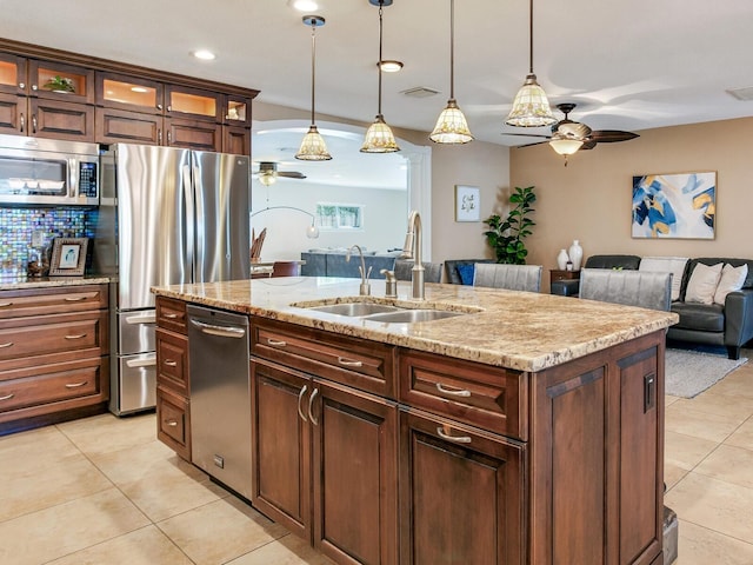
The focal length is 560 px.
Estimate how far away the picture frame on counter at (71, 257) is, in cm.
403.5
